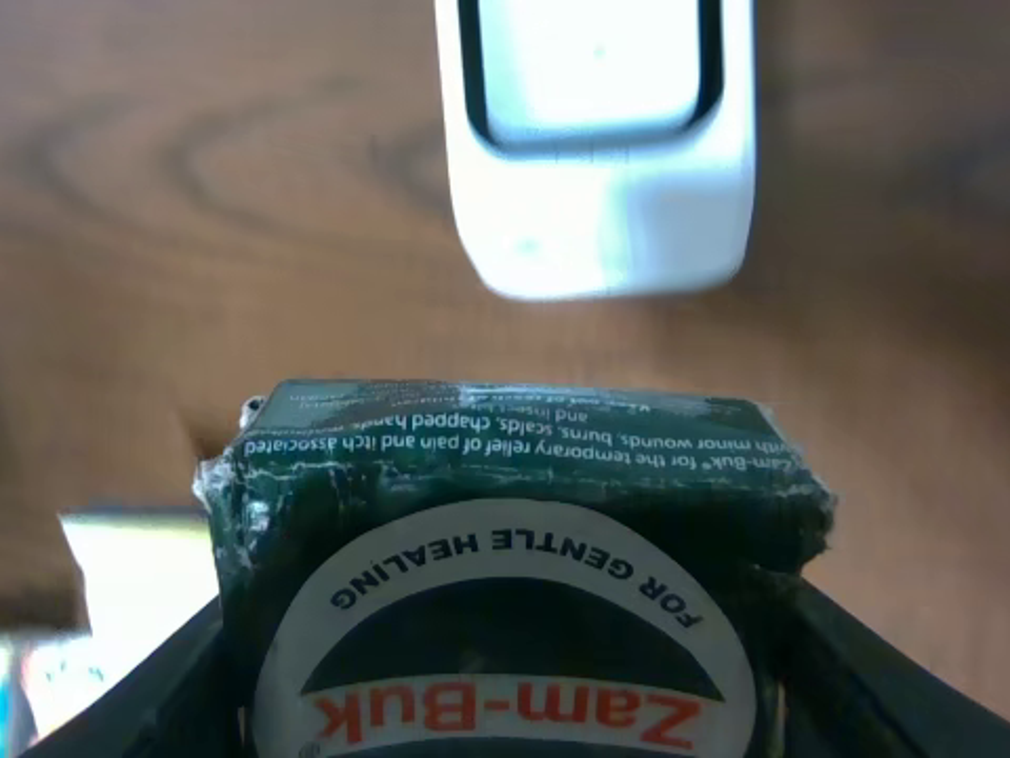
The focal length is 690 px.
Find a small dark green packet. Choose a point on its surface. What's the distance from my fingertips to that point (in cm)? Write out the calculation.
Where the fingertips would meet: pixel (484, 627), depth ≈ 9.5 cm
Small dark green packet: pixel (503, 546), depth ≈ 6.9 cm
Forward = object depth − fingertip depth = 6.9 − 9.5 = -2.6 cm
Right of the fingertips ≈ 0.2 cm
Down from the fingertips ≈ -1.8 cm
Total distance = √(forward² + right² + down²) = √((-2.6)² + 0.2² + (-1.8)²) = 3.2 cm
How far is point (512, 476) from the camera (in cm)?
6.9
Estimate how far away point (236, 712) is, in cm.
6.6
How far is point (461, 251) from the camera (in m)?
0.269
